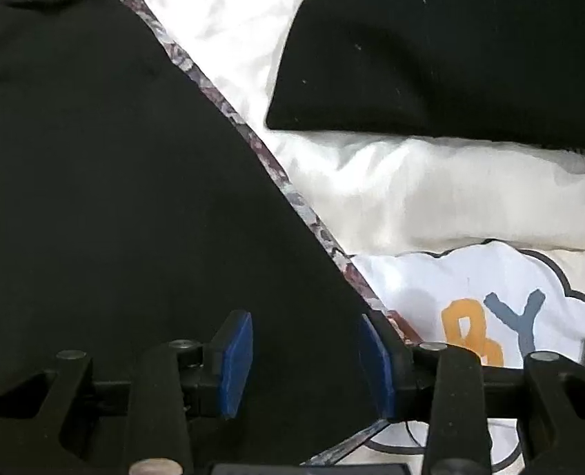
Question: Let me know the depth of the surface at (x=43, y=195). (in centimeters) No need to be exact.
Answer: Maybe 32 centimeters.

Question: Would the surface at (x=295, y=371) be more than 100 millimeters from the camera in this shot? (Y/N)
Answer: Y.

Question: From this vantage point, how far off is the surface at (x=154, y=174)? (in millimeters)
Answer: Looks like 300 millimeters.

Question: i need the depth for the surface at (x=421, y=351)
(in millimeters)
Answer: It's 101 millimeters away.

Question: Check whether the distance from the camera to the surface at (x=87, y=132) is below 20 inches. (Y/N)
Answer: Y.

